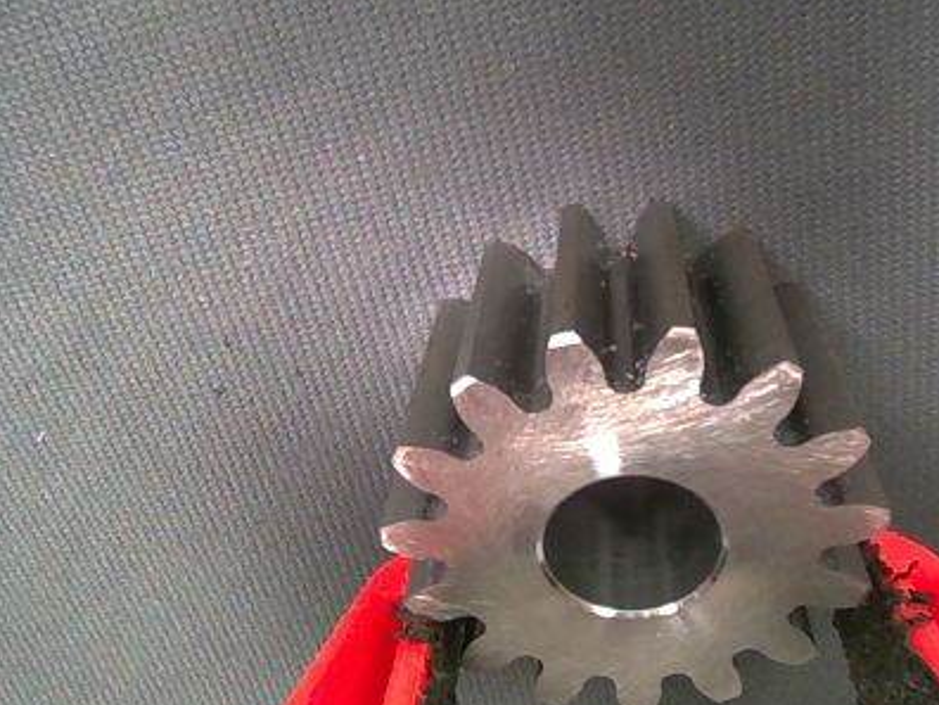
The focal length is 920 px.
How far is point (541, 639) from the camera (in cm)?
8.1
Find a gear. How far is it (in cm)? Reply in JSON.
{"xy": [605, 423], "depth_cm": 7.0}
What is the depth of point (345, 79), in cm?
8.1
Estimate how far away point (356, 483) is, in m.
0.10
